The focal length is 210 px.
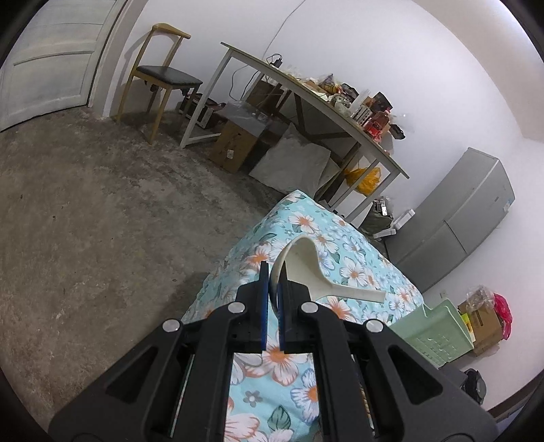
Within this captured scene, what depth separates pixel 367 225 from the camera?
6.593 feet

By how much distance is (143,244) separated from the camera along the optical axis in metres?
0.68

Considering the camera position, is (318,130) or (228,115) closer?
(228,115)

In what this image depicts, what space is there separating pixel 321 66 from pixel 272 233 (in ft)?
7.36

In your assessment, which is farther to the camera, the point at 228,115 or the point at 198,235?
the point at 228,115

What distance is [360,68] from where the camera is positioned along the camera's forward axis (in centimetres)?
166.7

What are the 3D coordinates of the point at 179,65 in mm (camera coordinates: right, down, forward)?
(-726, -1162, 1172)

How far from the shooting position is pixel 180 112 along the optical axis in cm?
158.9

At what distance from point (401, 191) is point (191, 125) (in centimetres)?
218.7

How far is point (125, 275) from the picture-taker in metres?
0.56

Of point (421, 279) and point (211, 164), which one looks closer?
point (211, 164)

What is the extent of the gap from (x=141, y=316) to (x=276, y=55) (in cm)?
183.0

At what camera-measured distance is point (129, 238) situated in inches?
25.69

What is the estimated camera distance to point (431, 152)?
5.774ft

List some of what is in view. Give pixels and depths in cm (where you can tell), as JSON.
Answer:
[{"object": "white plastic rice spoon", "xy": [306, 268]}, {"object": "wooden chair", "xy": [163, 74], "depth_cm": 88.2}, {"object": "green basket", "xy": [438, 326]}, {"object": "grey cabinet", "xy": [469, 211]}, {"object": "floral tablecloth", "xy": [326, 234], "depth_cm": 42.1}, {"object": "cluttered desk", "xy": [306, 91], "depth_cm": 86.9}]

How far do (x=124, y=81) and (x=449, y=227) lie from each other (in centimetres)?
287.5

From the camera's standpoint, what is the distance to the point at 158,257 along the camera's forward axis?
68.5cm

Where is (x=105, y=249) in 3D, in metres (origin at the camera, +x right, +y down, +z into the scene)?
(-0.594, 0.117, 0.558)
